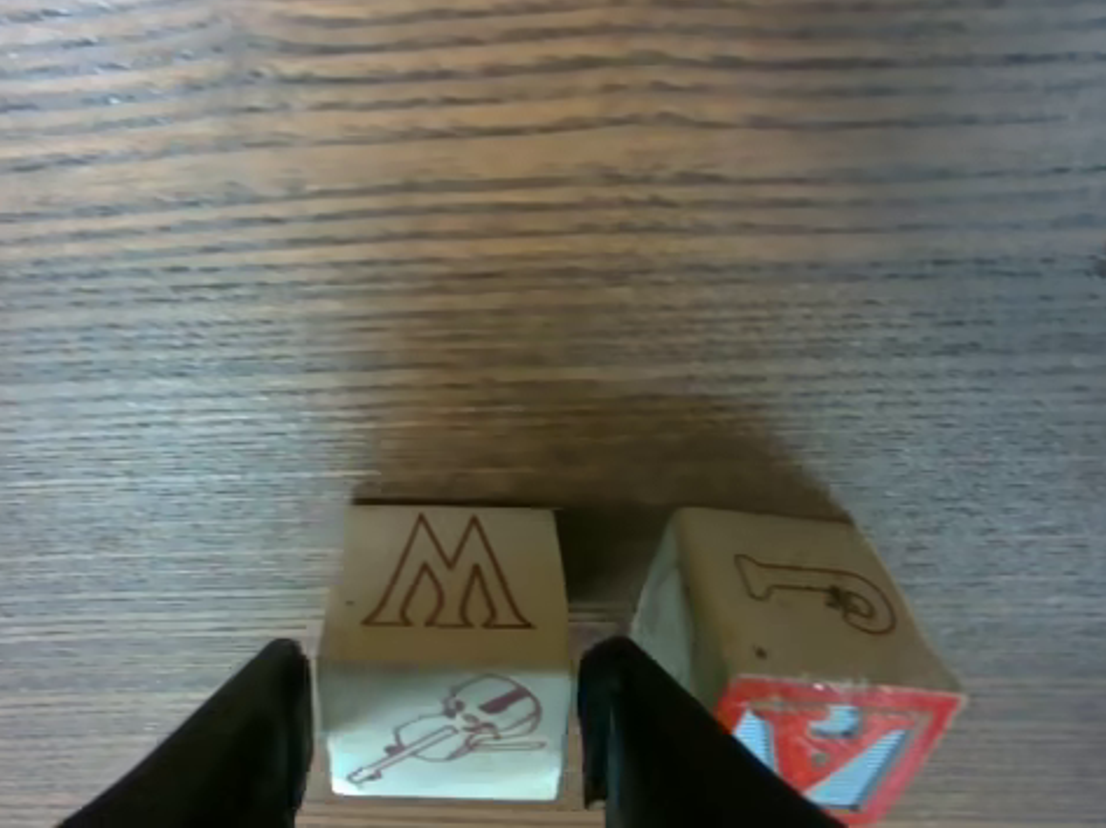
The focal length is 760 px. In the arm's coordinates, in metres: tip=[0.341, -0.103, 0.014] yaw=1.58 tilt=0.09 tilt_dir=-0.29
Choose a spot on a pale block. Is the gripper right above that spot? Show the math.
Pale block: at (443, 663)
Going straight down, the gripper lands at: (451, 677)
Offset right in the picture ≈ -0.001 m
Offset up in the picture ≈ 0.007 m
Picture right, in the arm's axes = (cos(yaw), sin(yaw)) = (cos(1.58), sin(1.58)) = (-0.009, 1.000)
Picture up, in the arm's axes = (-sin(yaw), cos(yaw)) = (-1.000, -0.009)
Move = offset right · picture right + offset up · picture up = -0.001 · (-0.009, 1.000) + 0.007 · (-1.000, -0.009) = (-0.007, -0.001) m
Goal = tip + move = (0.341, -0.103) + (-0.007, -0.001) = (0.334, -0.104) m
Distance to move = √((-0.007)² + (-0.001)²) = 0.007 m
Lined up (within 0.02 m)? 0.007 < 0.02, so yes
